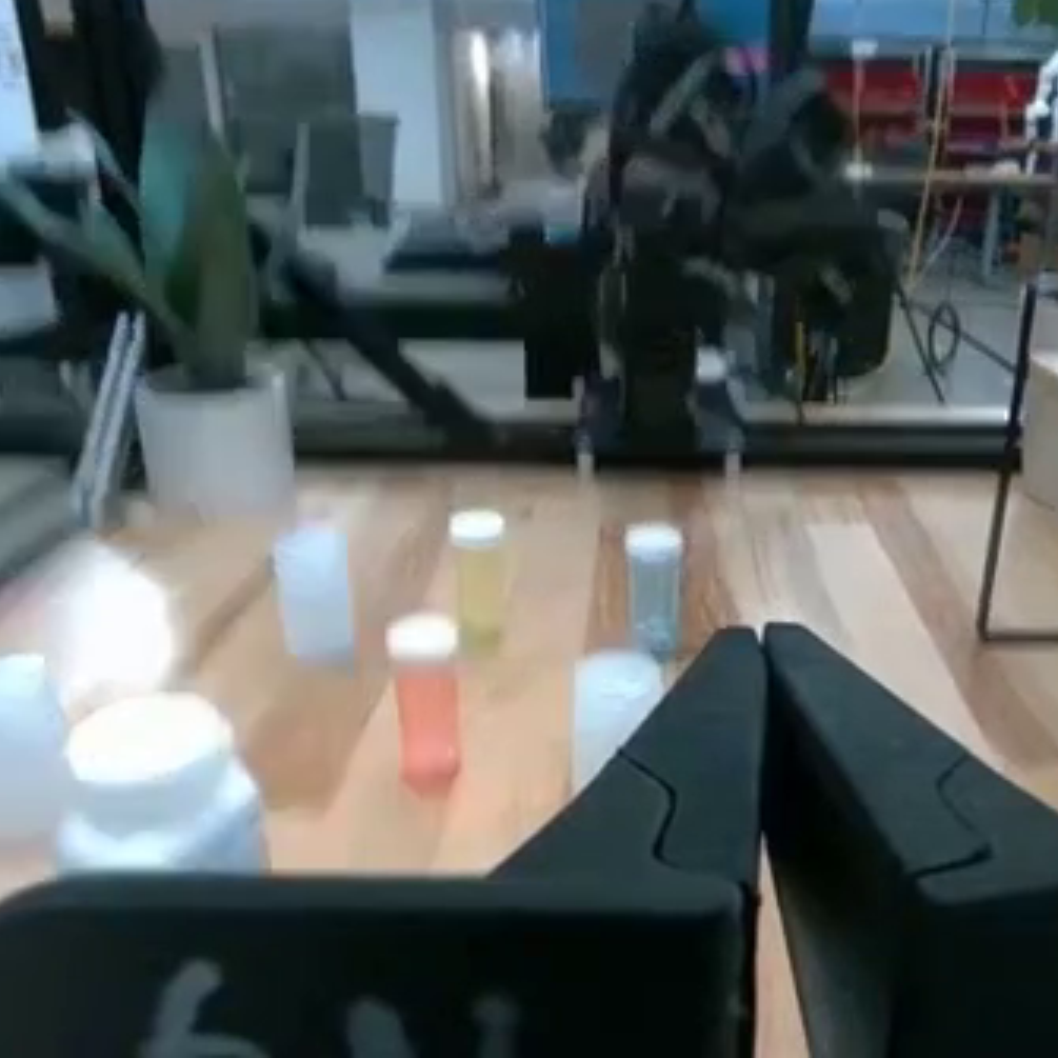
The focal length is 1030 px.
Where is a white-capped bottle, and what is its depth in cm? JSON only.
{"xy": [168, 810], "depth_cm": 26.9}
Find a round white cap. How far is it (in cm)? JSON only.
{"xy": [150, 746], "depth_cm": 26.9}
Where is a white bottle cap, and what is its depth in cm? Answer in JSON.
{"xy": [421, 636], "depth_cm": 37.6}
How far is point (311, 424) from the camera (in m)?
0.797
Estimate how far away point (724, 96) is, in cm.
56.5
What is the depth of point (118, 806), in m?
0.262
